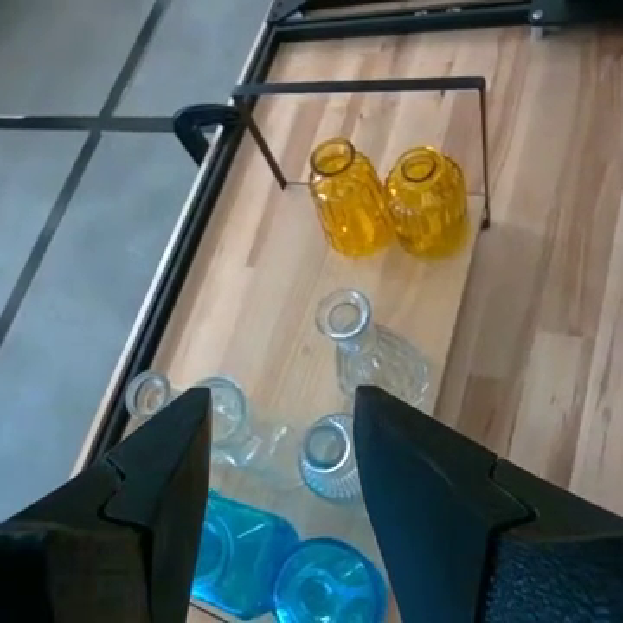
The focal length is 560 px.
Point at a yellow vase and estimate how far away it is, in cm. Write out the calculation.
Position in the image: (345, 184)
Edge pixels: (317, 207), (382, 186)
Apparent span = √((382 − 317)² + (207 − 186)²) = 68 px
True span ≈ 5.4 cm
Distance from the camera = focal length × true span / apparent span = 560 × 5.4 / 68 = 44.5 cm
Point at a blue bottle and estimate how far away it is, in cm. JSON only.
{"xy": [248, 539], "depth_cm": 35.5}
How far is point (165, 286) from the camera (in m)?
0.640
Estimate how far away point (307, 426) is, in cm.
47.4
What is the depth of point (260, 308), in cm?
54.3
